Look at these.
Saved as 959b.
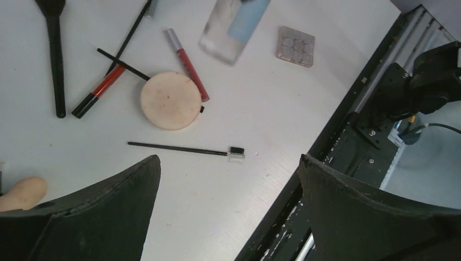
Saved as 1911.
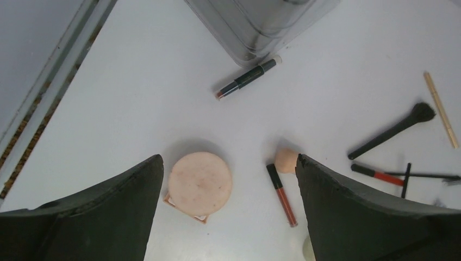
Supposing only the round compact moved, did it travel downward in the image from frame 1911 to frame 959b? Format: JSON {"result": "no"}
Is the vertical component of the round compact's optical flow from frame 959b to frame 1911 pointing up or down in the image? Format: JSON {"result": "down"}
